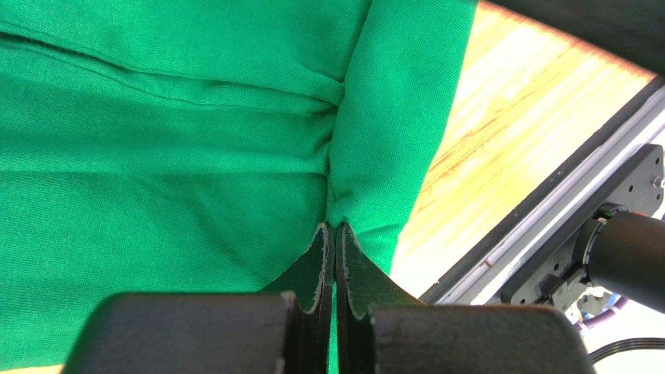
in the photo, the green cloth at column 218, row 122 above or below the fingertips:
above
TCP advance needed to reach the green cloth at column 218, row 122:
0.7 inches
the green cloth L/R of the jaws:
left
